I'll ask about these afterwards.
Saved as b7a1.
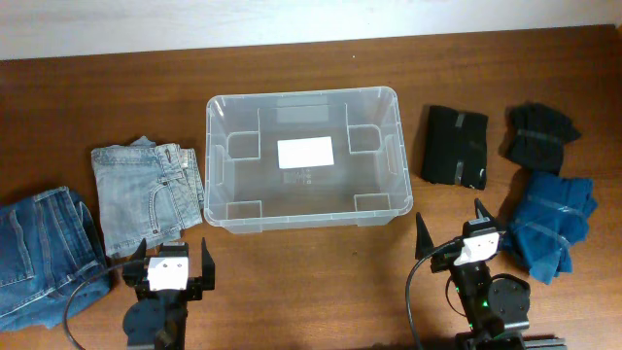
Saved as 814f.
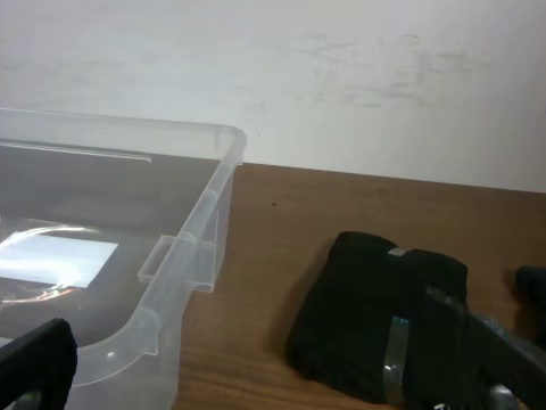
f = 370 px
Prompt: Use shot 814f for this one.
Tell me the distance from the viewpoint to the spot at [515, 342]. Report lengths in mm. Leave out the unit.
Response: 76

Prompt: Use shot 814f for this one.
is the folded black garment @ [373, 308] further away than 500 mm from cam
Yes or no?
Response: no

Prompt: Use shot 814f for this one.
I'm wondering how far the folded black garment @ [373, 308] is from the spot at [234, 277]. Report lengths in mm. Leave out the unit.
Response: 146

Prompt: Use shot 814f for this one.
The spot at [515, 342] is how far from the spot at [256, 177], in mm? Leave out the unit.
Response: 517

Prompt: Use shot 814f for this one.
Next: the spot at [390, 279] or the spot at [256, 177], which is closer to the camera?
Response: spot at [390, 279]

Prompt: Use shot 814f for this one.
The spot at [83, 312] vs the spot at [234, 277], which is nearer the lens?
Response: spot at [83, 312]

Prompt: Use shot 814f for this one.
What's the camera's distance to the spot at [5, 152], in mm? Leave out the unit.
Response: 378

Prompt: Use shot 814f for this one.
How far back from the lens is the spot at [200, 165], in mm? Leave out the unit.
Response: 366

